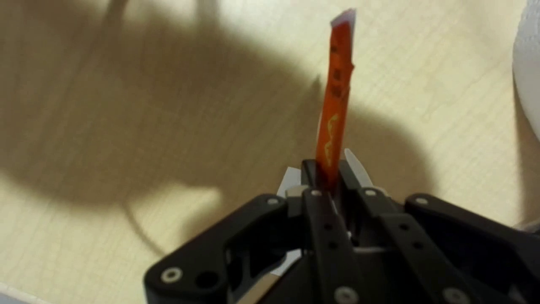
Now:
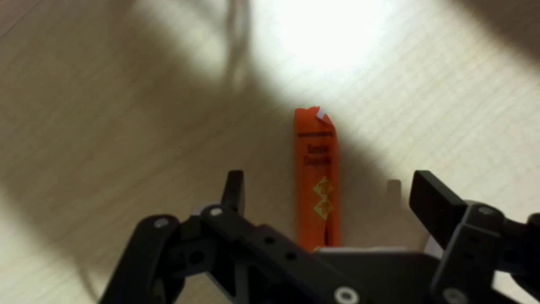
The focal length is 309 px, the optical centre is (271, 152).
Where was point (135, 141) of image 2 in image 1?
[46, 53]
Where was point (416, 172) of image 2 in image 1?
moved
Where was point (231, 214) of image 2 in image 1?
on the gripper
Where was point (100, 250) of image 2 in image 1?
[69, 158]
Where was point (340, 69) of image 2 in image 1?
out of view
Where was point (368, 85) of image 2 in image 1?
out of view
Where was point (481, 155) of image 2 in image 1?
out of view
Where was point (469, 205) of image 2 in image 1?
on the gripper
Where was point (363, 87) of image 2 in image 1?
out of view
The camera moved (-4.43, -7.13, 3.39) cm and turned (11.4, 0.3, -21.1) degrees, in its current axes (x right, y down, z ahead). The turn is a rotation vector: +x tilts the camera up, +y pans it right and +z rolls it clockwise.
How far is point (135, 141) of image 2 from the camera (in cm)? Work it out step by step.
In image 1: (46, 53)
Lens distortion: small
Corrected for the turn = (46, 53) rotated by (-11.4, -0.3, 21.1) degrees = (95, 47)
Shift in y = 47 - 141 = -94 px
Pixels from centre = 47 - 152 = -105 px
Depth = (focal length · move down - pixels from centre · move ahead) / shift = (309 · (-7.13) - (-105) · 3.39) / (-94) = (-2203.17 - (-355.95)) / (-94) = -1847.22 / (-94) = 19.7 cm
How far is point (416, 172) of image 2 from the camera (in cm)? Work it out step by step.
In image 1: it moved, so can't triangulate
Estimated depth ≈ 15.7 cm
